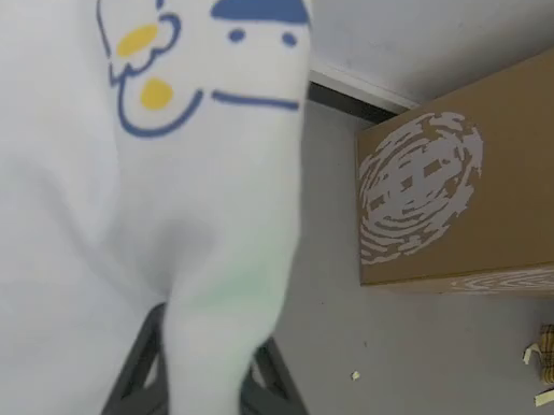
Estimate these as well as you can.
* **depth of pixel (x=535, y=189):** 655 millimeters.
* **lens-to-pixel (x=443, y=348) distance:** 906 millimeters.
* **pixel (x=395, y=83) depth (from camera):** 834 millimeters.
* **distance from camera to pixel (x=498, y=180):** 691 millimeters.
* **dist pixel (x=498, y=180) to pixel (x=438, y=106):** 145 millimeters.
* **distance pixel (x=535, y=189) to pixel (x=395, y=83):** 272 millimeters.
